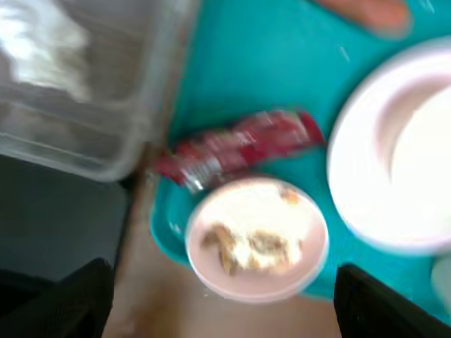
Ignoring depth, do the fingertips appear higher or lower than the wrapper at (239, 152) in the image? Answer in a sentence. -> In the image, the fingertips appear lower than the wrapper at (239, 152).
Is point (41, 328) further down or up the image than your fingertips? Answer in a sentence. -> In the image, point (41, 328) appears further down.
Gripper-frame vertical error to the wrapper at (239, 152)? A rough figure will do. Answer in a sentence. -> The TCP, moving up or down in the gripper frame to center on the wrapper at (239, 152), needs to go 0.04 m down.
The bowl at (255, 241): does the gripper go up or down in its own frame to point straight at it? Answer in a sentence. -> For pointing at the bowl at (255, 241), the required vertical shift in the gripper's frame is down.
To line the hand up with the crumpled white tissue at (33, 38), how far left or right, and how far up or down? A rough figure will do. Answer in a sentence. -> Adjust 0.13 m to the left and 0.05 m up.
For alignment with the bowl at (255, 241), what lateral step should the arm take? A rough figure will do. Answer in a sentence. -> I'd say 0.03 m to the right.
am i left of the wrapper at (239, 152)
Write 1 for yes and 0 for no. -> 1
